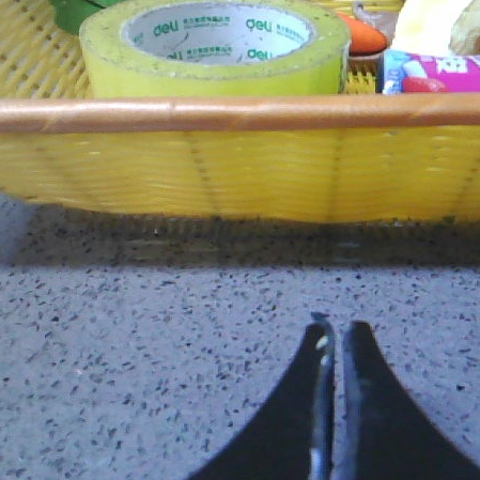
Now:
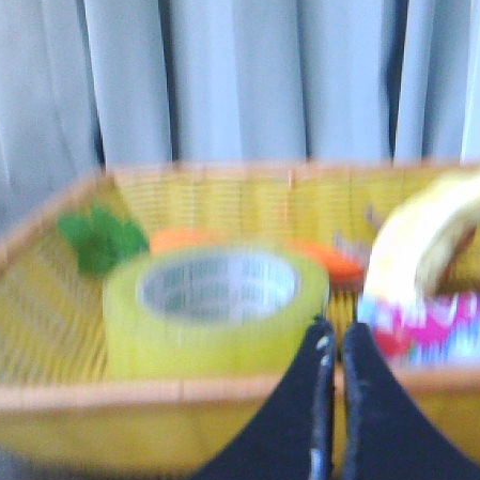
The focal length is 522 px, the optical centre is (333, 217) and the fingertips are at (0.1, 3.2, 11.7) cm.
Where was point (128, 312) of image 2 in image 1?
[111, 46]
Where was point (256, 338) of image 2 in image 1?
[264, 74]
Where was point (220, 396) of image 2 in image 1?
[220, 111]
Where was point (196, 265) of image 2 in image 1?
[191, 14]
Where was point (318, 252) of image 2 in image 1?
[335, 11]
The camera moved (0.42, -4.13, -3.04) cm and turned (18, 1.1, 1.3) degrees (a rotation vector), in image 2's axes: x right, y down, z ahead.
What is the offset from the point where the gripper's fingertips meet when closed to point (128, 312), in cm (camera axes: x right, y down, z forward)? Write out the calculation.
Match in image 1: (111, 46)
Lens distortion: small
Without the rotation = (111, 46) rotated by (-18, -1.1, -1.3) degrees = (108, 220)
Disparity in y = 220 − 312 = -92 px
Pixels from centre = 220 − 217 = 3 px
Depth = (focal length × move down − pixels from centre × move ahead) ÷ disparity = (522 × (-4.13) − 3 × (-3.04)) ÷ (-92) = (-2155.86 − (-9.12)) ÷ (-92) = -2146.74 ÷ (-92) = 23.3 cm
Right of the camera = (x − centre x) × depth ÷ focal length = (128 − 333) × 23.3 ÷ 522 = -9.2 cm
Down from the camera = (y − centre y) × depth ÷ focal length = (312 − 217) × 23.3 ÷ 522 = 4.2 cm
Offset = (right, down, depth) − fingertips = (-9.2, 4.2, 23.3) − (0.1, 3.2, 11.7) = (-9.3, 1.0, 11.6) cm
If I closed now, would that point be between the fingertips? no
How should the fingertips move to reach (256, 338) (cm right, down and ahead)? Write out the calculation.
Match in image 1: (264, 74)
Lens distortion: small
Without the rotation = (264, 74) rotated by (-18, -1.1, -1.3) degrees = (255, 243)
Disparity in y = 243 − 338 = -95 px
Pixels from centre = 243 − 217 = 26 px
Depth = (focal length × move down − pixels from centre × move ahead) ÷ disparity = (522 × (-4.13) − 26 × (-3.04)) ÷ (-95) = (-2155.86 − (-79.04)) ÷ (-95) = -2076.82 ÷ (-95) = 21.9 cm
Right of the camera = (x − centre x) × depth ÷ focal length = (256 − 333) × 21.9 ÷ 522 = -3.2 cm
Down from the camera = (y − centre y) × depth ÷ focal length = (338 − 217) × 21.9 ÷ 522 = 5.1 cm
Offset = (right, down, depth) − fingertips = (-3.2, 5.1, 21.9) − (0.1, 3.2, 11.7) = (-3.3, 1.9, 10.2) cm
If I closed now, would that point be between the fingertips? no
